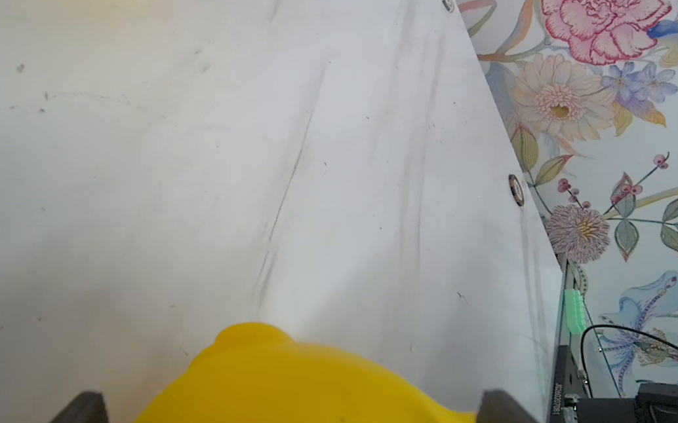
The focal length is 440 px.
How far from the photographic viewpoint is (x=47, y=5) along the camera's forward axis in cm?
13.8

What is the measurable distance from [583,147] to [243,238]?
635 mm

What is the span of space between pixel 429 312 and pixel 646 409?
237mm

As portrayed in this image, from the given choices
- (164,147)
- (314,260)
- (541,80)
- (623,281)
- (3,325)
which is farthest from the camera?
(623,281)

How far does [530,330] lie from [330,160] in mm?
337

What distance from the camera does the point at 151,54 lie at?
0.560 feet

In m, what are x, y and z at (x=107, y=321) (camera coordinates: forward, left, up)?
(0.135, 0.073, -0.032)

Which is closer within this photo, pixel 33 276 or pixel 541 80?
pixel 33 276

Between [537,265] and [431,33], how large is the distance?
29.6cm

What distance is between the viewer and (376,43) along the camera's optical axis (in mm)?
357

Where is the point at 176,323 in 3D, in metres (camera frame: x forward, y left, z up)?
(0.155, 0.058, -0.037)

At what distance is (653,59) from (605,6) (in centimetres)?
8.9

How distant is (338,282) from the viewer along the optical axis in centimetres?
23.9

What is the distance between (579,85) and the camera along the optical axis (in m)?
0.65

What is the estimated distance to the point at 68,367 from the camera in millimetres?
124

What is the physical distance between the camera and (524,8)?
644 millimetres

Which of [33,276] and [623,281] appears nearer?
[33,276]

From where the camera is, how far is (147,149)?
6.29 inches

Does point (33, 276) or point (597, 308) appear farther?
point (597, 308)

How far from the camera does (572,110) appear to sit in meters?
0.67

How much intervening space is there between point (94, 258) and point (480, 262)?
1.155ft

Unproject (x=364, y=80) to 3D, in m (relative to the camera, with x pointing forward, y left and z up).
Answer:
(0.323, -0.017, 0.092)

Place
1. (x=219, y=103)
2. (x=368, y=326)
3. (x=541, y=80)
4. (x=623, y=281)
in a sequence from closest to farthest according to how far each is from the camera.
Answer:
(x=219, y=103)
(x=368, y=326)
(x=541, y=80)
(x=623, y=281)
